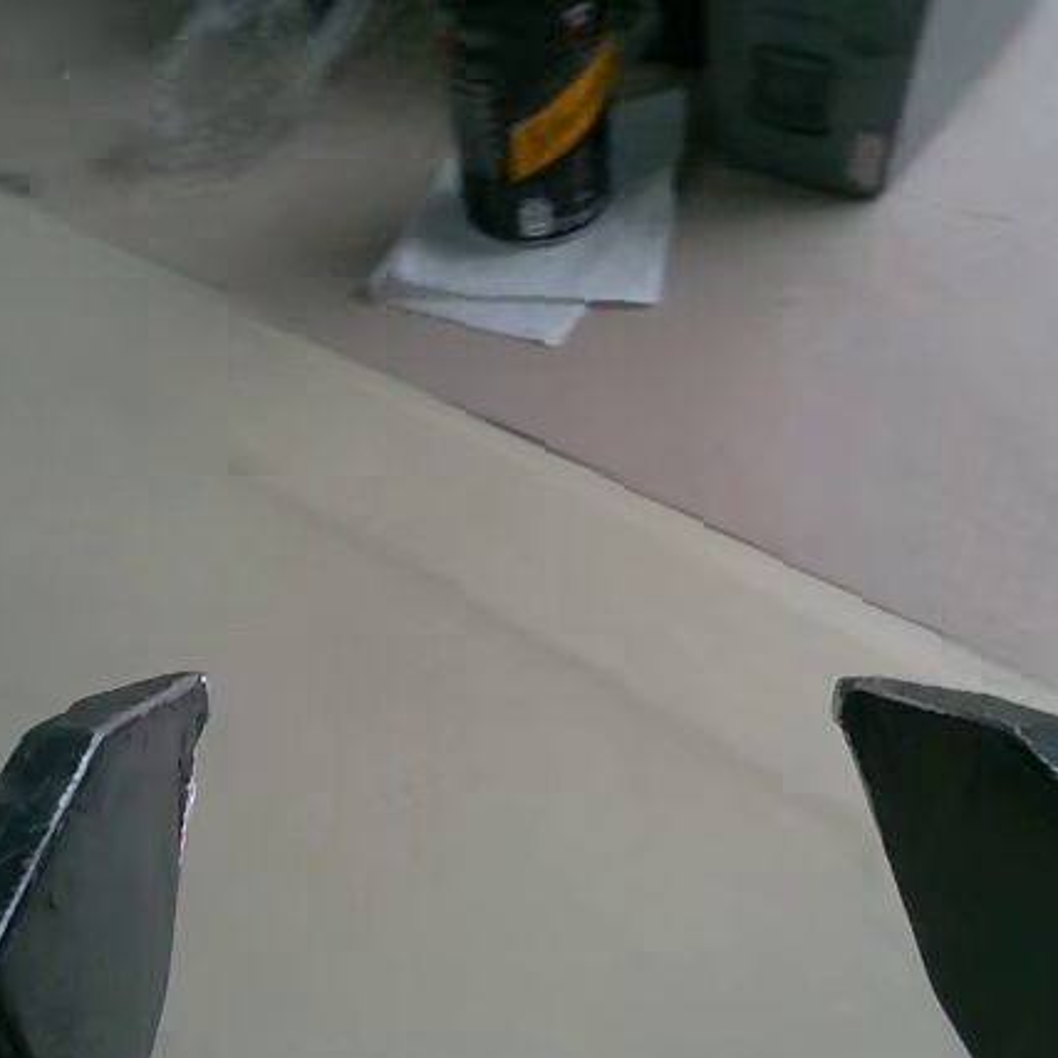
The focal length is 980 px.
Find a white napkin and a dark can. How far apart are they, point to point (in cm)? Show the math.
White napkin: pixel (447, 271), depth ≈ 34.3 cm
Dark can: pixel (533, 63), depth ≈ 30.0 cm
Difference in the image plane ≈ 5.9 cm
Depth difference = 34.3 − 30.0 = 4.3 cm
Total distance = √(difference in the image plane² + depth difference²) = √(5.9² + 4.3²) = 7.3 cm
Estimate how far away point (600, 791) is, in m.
0.232
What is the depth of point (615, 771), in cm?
23.4
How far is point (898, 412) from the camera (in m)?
0.285
